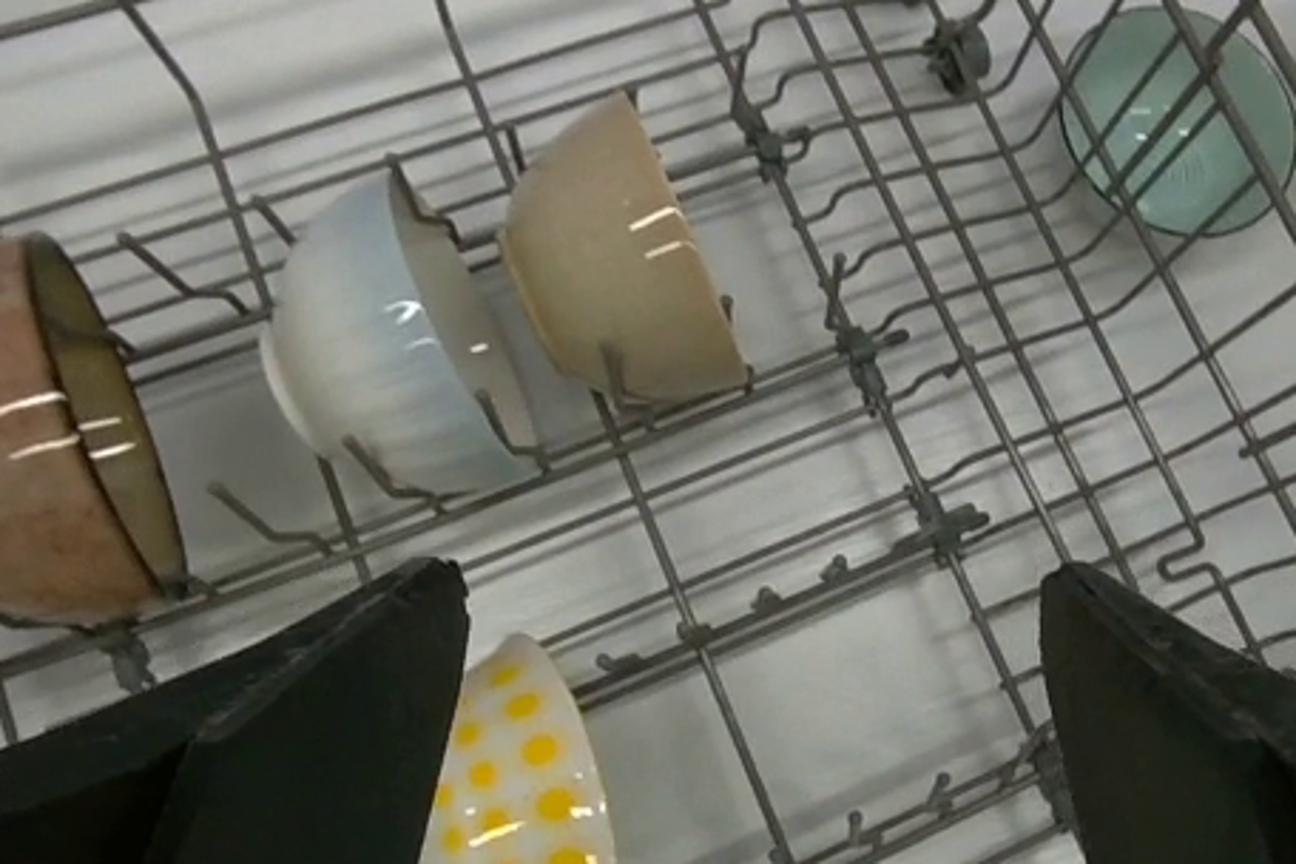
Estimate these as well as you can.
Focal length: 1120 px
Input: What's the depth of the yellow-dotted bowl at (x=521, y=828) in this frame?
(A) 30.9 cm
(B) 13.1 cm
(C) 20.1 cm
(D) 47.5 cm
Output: (A)
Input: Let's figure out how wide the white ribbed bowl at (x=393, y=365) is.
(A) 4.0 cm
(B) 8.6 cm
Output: (B)
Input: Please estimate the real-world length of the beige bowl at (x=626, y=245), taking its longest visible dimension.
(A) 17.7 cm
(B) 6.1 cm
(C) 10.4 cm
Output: (C)
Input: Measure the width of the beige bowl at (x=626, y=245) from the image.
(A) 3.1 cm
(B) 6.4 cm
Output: (B)
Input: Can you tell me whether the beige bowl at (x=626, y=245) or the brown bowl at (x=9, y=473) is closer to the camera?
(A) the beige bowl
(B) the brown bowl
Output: (B)
